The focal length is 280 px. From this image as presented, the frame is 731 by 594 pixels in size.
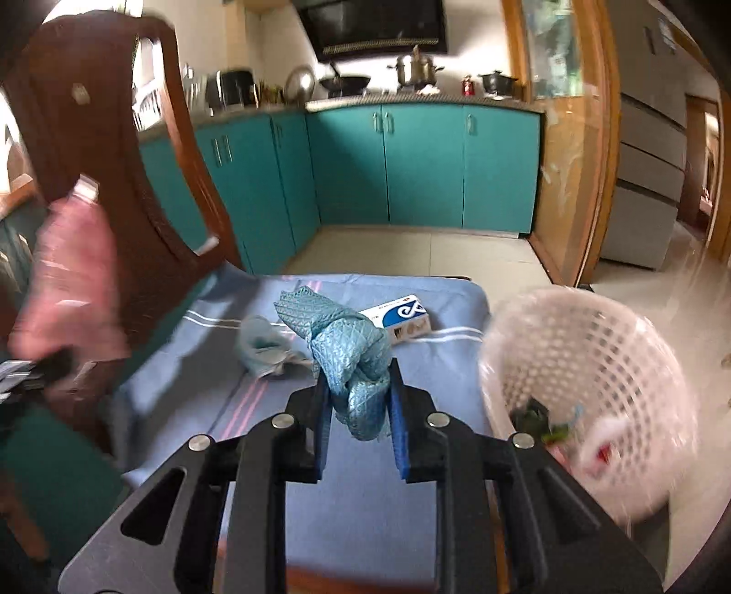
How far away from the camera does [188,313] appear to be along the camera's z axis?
1.360 ft

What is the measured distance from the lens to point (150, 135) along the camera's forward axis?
0.481 m

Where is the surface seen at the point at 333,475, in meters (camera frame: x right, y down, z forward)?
(-0.023, 0.150, 0.201)

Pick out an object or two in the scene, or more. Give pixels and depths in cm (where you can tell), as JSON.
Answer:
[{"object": "crumpled pale-blue scrap", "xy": [260, 343], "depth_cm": 28.4}, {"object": "white lattice basket", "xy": [594, 347], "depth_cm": 28.6}, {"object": "blue-and-white box", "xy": [402, 315], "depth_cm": 33.2}, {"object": "cushion", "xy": [365, 502], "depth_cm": 17.8}, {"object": "knotted teal mesh cloth", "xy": [352, 347]}]

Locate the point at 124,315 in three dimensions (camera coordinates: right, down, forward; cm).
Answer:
(-29.2, 2.3, 25.4)

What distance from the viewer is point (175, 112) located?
0.988ft

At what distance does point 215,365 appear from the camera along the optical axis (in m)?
0.321

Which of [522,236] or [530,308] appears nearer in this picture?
[530,308]

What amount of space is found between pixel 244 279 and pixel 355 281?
0.649ft

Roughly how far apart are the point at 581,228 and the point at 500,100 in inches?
29.87

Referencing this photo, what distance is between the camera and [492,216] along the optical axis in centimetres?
141.6

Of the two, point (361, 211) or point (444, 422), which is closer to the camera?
point (444, 422)

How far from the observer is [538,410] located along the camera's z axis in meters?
0.314

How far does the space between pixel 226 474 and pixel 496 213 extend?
163.5 centimetres

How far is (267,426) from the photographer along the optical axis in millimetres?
75

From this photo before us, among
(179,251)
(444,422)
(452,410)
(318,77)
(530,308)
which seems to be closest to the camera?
(444,422)

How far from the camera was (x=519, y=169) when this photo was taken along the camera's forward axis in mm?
1214

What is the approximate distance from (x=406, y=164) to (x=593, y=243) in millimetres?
998
